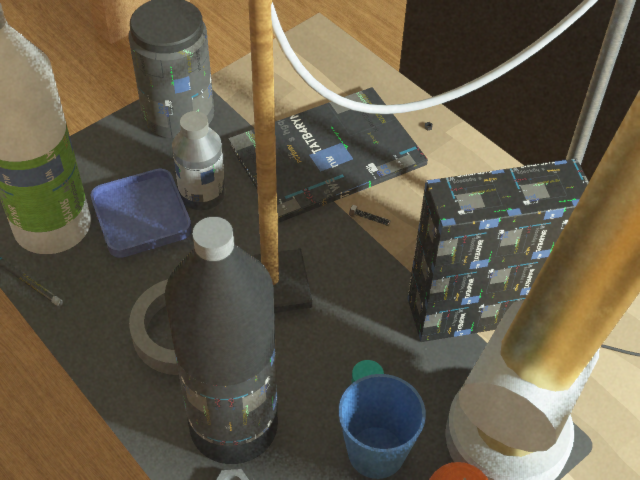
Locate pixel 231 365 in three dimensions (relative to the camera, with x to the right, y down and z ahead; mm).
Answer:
(-73, 103, 830)

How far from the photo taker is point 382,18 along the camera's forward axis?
8.161 feet

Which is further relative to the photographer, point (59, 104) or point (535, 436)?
point (59, 104)

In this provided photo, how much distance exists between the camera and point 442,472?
92.5 centimetres

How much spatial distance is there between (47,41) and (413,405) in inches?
69.41

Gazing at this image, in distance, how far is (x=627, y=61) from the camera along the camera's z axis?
126.4 cm

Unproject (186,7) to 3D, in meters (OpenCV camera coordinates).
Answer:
(-0.152, -0.265, 1.151)

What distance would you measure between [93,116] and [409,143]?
122.5cm

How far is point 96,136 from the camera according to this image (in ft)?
4.053

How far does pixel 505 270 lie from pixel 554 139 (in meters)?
0.519

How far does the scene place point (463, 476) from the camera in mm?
915

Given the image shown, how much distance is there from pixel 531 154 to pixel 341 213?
0.457 meters

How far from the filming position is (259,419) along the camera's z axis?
0.928 metres

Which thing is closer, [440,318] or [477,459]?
[477,459]

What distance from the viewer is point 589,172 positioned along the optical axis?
4.695 feet

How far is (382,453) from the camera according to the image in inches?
35.53

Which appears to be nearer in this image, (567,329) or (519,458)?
(567,329)

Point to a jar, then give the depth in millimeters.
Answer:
(170, 63), 1131 millimeters

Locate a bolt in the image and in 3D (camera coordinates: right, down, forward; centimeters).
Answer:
(368, 216), at (5.5, -2.7, 115.7)
